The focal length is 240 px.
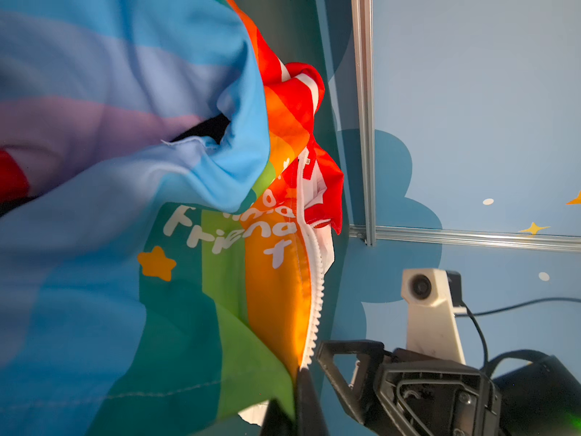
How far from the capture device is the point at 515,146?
553 mm

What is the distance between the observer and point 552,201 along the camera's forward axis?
62.8 centimetres

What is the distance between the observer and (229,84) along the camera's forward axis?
0.449ft

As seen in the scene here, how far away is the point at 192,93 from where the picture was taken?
142 mm

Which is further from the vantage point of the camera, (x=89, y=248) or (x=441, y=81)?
(x=441, y=81)

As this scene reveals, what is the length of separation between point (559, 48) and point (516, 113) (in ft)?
0.352

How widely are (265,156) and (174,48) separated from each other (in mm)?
66

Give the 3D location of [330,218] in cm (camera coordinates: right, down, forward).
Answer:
(5.9, 0.3, 35.5)

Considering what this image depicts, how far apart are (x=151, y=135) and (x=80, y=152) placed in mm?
41

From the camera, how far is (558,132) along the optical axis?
504 millimetres

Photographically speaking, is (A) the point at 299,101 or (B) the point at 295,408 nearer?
(B) the point at 295,408

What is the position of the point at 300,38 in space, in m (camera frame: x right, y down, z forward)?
(0.014, -0.244, 0.383)

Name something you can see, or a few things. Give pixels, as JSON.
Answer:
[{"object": "white zipper tape", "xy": [315, 302]}]

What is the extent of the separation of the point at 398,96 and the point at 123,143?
21.67 inches

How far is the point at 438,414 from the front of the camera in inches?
5.49

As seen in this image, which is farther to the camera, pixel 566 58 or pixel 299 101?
pixel 566 58

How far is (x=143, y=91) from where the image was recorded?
0.142m

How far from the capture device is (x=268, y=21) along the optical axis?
0.985 ft
